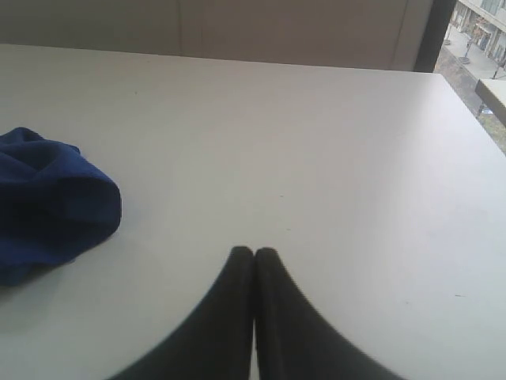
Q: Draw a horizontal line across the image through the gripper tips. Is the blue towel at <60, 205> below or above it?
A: above
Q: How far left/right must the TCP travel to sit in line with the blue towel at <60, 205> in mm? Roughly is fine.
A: 159 mm to the left
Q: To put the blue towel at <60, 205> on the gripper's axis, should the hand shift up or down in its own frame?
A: down
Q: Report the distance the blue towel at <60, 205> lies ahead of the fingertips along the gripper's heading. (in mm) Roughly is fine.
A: 201 mm
